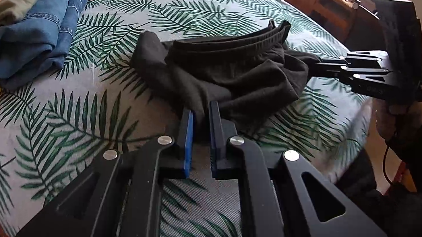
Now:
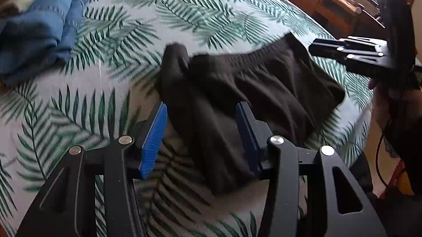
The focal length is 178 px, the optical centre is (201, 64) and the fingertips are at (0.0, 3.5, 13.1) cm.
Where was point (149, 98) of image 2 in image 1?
[138, 98]
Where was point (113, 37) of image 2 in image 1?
[107, 41]
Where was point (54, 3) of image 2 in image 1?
[49, 11]
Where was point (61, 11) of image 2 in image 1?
[56, 19]
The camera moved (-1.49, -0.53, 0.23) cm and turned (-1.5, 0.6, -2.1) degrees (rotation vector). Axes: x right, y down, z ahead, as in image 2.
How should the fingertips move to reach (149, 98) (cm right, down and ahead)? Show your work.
In image 1: (138, 98)
Lens distortion: too large to triangulate
Estimated depth ≈ 16.8 cm
Right of the camera ≈ -5.1 cm
Down from the camera ≈ 3.3 cm
From the fingertips = (right, down, depth) - fingertips = (-5.1, 3.3, 16.8) - (0.0, 3.5, 13.1) = (-5.1, -0.2, 3.7) cm
Between the fingers? no
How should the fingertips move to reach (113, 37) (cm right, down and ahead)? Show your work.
In image 1: (107, 41)
Lens distortion: too large to triangulate
Estimated depth ≈ 22.7 cm
Right of the camera ≈ -12.3 cm
Down from the camera ≈ -3.8 cm
From the fingertips = (right, down, depth) - fingertips = (-12.3, -3.8, 22.7) - (0.0, 3.5, 13.1) = (-12.3, -7.3, 9.6) cm
Between the fingers? no
